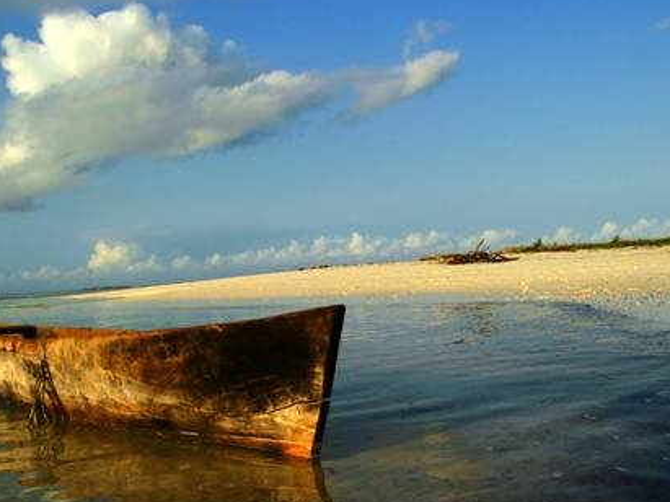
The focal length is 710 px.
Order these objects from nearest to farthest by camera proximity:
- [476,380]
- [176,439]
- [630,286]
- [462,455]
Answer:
[462,455] → [176,439] → [476,380] → [630,286]

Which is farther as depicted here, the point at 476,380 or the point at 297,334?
the point at 476,380

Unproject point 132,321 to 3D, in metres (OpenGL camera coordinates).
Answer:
(-6.29, -2.21, -21.87)

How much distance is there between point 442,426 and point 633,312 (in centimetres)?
906

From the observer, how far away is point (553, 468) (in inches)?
199

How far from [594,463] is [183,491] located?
3.00m

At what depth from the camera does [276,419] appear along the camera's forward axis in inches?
239

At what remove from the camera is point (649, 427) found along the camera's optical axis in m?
6.02

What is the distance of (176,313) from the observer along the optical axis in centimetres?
2399

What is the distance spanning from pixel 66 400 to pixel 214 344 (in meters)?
2.69

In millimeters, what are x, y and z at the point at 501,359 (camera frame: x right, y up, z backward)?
(2304, -1513, -9930)

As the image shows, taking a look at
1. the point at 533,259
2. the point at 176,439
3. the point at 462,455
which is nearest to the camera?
the point at 462,455

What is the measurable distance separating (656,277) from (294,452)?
60.7ft

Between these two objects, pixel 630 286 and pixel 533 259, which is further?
pixel 533 259

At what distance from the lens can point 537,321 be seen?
1397cm

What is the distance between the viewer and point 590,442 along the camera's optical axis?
5.68 metres

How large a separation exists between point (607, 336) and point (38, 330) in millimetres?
8436

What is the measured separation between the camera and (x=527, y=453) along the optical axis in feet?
18.0

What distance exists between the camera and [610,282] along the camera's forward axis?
21809mm

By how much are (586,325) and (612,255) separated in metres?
26.0

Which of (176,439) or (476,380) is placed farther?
(476,380)

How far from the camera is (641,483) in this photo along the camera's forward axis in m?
4.63

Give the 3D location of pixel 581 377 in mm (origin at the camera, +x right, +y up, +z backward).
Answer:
(2860, -1478, -8348)
